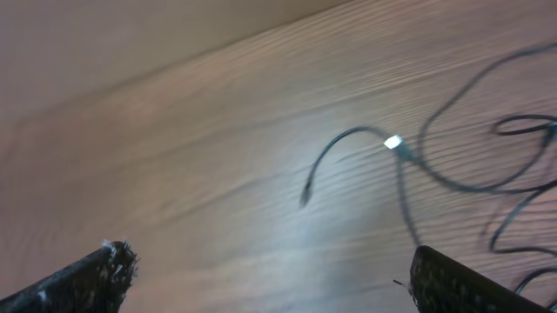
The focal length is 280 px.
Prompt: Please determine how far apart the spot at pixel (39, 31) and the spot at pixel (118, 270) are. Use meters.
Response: 0.474m

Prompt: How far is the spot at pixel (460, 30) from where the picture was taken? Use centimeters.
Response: 42.8cm

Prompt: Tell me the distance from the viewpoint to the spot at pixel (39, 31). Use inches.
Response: 15.6in

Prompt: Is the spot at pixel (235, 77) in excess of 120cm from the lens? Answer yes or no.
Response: No

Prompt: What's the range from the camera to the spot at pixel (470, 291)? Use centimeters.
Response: 6.7cm

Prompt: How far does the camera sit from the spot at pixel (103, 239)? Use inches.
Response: 20.0in

